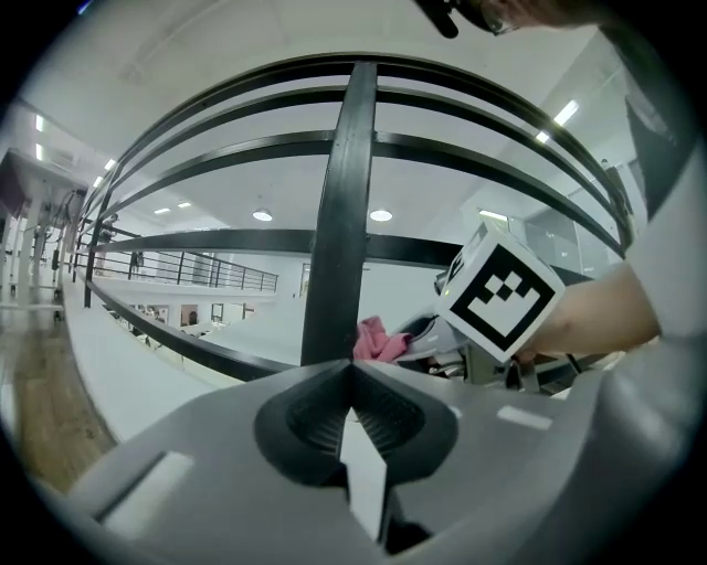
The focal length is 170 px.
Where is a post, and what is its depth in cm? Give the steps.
Position in the image: (339, 238)
Edges: (318, 212), (366, 217)
Size in pixels = sqrt((366 - 318)^2 + (217 - 212)^2) = 48 px
Real size ≈ 5.6 cm
Distance = focal length * real size / size in pixels = 170 * 5.6 / 48 = 19.8 cm
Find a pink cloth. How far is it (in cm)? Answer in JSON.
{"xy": [389, 352], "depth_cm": 15.5}
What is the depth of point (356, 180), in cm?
18.8
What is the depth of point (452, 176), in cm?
227.4
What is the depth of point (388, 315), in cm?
152.9
